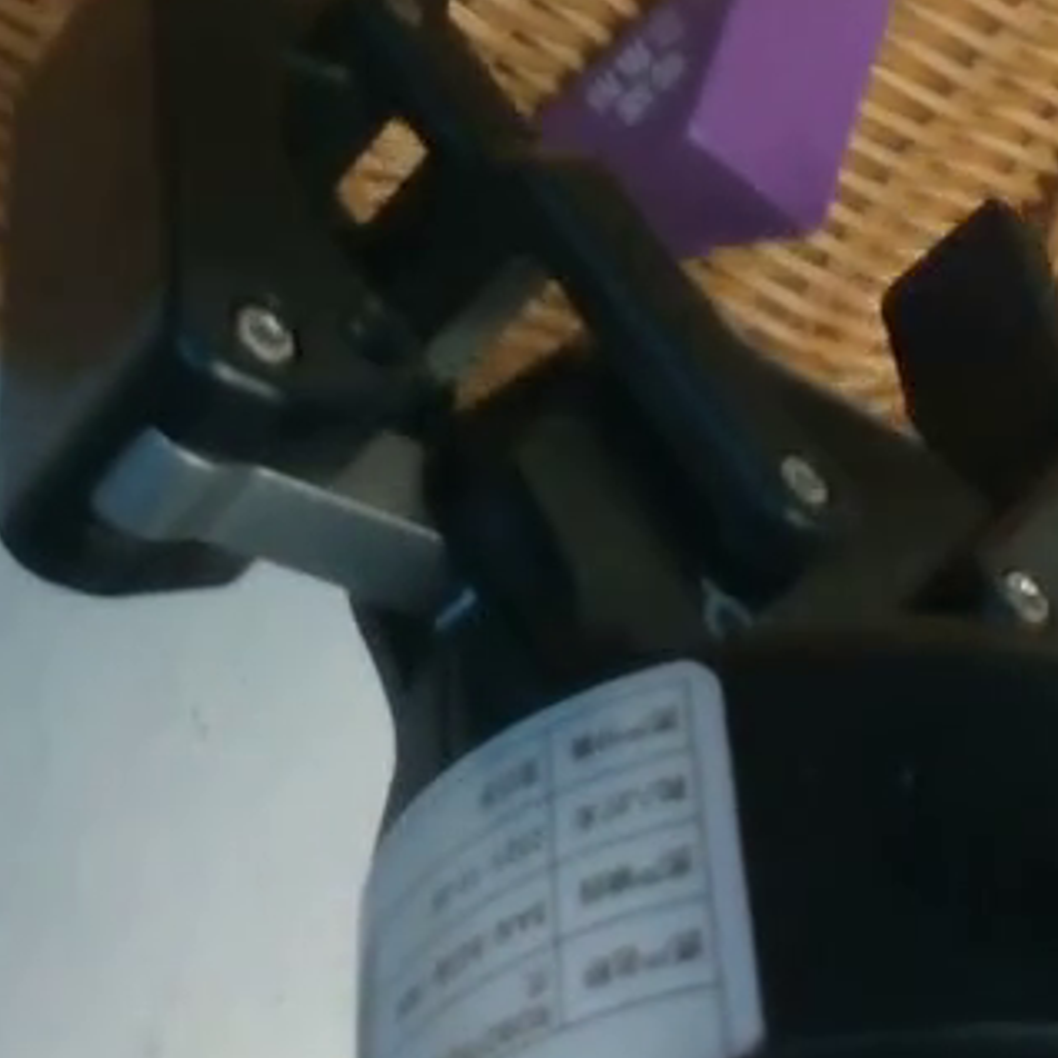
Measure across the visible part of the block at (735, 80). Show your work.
Actual size ≈ 3.7 cm
Endpoints: (656, 1), (837, 182)
Size in the image = √((837 − 656)² + (182 − 1)²) = 256 px
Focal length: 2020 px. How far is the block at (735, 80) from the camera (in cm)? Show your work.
Distance from the camera = focal length × actual size ÷ size in the image = 2020 × 3.7 ÷ 256 = 29.2 cm
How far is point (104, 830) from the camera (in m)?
0.371
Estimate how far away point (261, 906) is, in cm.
39.1
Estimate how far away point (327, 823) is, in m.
0.384
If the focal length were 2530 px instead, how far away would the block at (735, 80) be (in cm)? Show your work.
Distance from the camera = focal length × actual size ÷ size in the image = 2530 × 3.7 ÷ 256 = 36.6 cm
